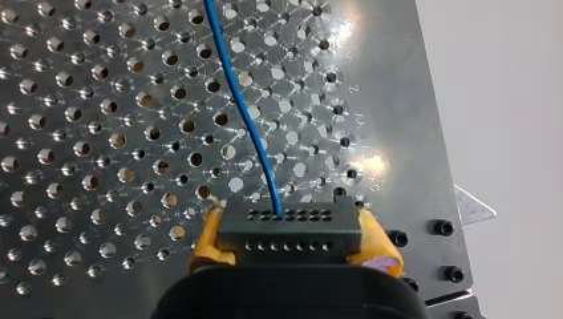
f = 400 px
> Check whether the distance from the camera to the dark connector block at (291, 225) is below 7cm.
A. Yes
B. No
B.
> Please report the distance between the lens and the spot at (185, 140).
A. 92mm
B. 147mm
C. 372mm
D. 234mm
D.
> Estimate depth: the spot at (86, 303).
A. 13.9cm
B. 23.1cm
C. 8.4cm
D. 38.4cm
B.
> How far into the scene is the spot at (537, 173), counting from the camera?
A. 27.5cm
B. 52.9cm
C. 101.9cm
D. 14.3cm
A.
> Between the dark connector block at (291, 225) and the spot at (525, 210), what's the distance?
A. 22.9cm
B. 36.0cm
A.
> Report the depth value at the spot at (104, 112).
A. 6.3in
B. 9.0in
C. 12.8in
B.
